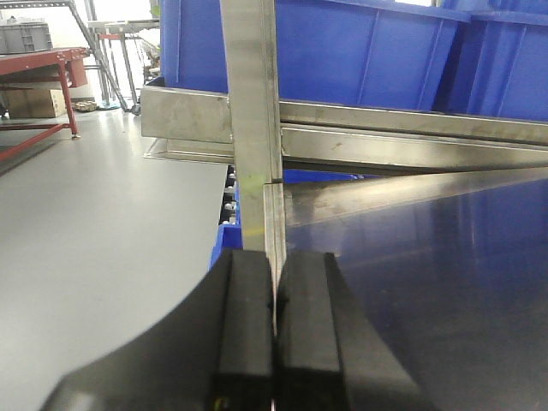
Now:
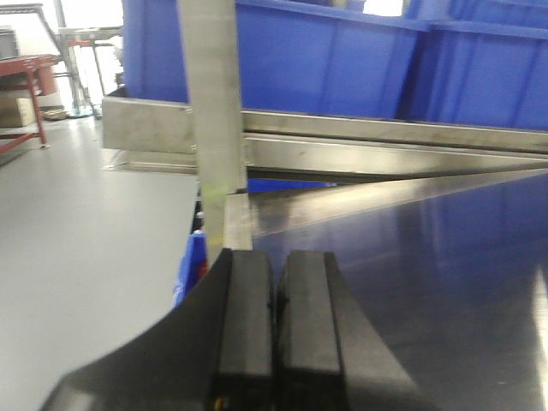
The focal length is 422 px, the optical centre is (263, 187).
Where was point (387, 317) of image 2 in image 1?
[429, 309]
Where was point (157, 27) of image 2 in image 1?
[195, 18]
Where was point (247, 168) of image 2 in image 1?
[283, 158]
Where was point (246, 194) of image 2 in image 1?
[281, 185]
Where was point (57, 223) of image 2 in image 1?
[88, 212]
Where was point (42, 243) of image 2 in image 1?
[73, 231]
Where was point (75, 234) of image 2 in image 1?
[105, 222]
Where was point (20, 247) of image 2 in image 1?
[52, 234]
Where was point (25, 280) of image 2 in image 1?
[57, 266]
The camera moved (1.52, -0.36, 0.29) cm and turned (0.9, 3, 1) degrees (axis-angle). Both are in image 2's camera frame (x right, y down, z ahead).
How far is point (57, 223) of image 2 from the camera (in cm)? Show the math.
Match in image 1: (88, 212)
Lens distortion: small
With the camera's turn undone = (88, 212) rotated by (-0.9, -3, -1) degrees = (62, 223)
Shift in x = 62 - 57 = 5 px, too small to triangulate
Depth by eye ~ 216.6 cm
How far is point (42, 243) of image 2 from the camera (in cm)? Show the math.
Match in image 1: (73, 231)
Lens distortion: small
With the camera's turn undone = (73, 231) rotated by (-0.9, -3, -1) degrees = (46, 243)
Shift in x = 46 - 42 = 4 px, too small to triangulate
Depth by eye ~ 199.7 cm
